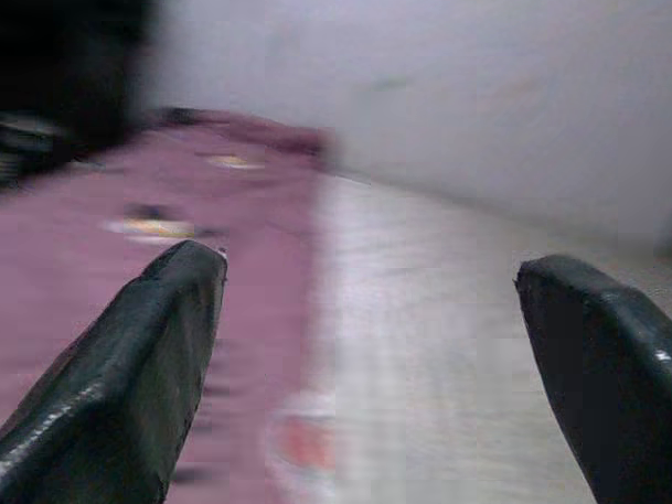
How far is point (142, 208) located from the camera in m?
0.71

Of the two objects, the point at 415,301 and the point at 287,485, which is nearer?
the point at 287,485

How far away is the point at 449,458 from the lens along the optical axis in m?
0.40

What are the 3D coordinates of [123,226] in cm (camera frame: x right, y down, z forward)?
(-29.8, -3.6, 62.9)

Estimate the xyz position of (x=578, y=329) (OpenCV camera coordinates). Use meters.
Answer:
(0.042, 0.013, 0.078)

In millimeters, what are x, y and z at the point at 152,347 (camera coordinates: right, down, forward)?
(-26, 13, 63)

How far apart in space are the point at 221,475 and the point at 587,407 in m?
0.27

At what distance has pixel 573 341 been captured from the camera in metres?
0.08

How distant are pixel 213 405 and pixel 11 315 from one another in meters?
0.21

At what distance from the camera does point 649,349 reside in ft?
0.21

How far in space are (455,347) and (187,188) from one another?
0.56 meters

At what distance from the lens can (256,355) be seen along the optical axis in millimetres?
408

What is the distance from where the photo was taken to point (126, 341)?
0.06 metres

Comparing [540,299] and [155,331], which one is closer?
[155,331]

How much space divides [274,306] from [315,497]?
22.7 cm

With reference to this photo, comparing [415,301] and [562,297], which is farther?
[415,301]

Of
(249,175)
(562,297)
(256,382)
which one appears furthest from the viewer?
(249,175)

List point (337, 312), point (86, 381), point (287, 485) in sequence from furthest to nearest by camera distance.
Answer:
1. point (337, 312)
2. point (287, 485)
3. point (86, 381)

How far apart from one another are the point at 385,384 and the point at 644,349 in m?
0.43

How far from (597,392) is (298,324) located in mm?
410

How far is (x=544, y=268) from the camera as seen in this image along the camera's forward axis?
93 millimetres

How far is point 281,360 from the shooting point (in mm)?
411

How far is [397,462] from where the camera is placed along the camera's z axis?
381mm
